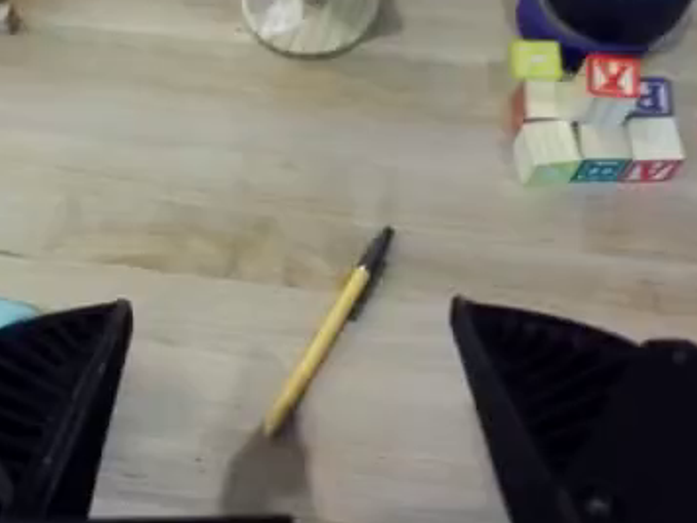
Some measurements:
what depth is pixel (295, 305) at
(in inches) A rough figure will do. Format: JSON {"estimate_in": 17}
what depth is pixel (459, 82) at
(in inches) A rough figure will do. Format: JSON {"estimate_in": 20}
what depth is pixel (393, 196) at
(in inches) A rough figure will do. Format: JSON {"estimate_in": 18}
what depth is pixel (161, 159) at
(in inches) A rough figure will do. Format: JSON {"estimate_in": 19}
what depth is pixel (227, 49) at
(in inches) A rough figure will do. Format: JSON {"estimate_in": 20}
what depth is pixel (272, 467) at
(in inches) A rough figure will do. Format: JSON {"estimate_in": 16}
